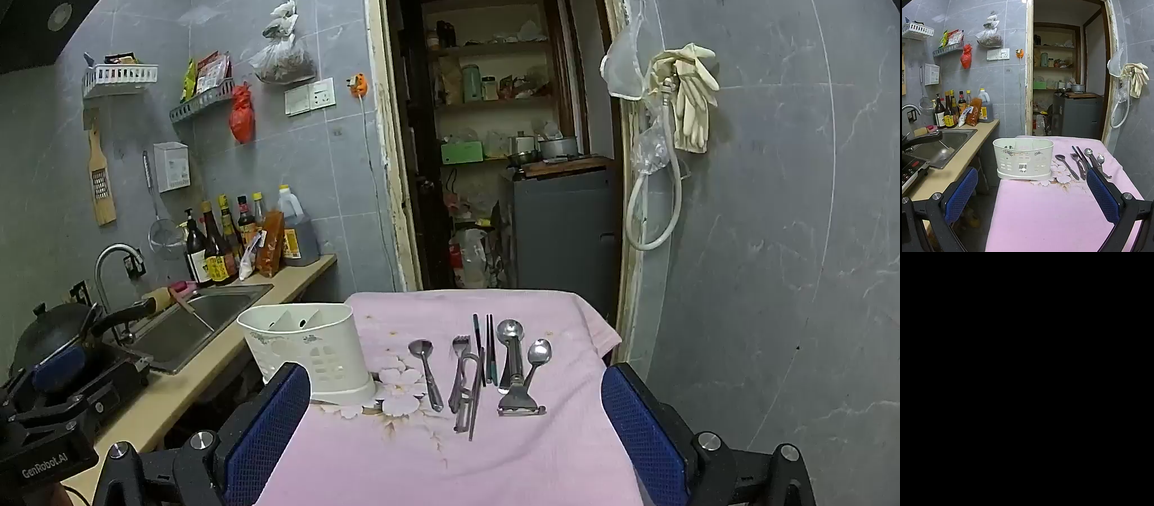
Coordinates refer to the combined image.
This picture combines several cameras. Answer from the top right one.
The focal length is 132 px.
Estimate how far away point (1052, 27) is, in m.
1.682
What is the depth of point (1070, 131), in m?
1.419
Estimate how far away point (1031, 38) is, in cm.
79.4
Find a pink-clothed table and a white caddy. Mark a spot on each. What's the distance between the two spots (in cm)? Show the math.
Pink-clothed table: at (1045, 217), depth ≈ 28.5 cm
White caddy: at (1024, 159), depth ≈ 38.0 cm
Gap in the image plane ≈ 15.0 cm
Depth gap = 38.0 - 28.5 = 9.5 cm
Straight-line distance = √(gap in the image plane² + depth gap²) = √(15.0² + 9.5²) = 17.8 cm
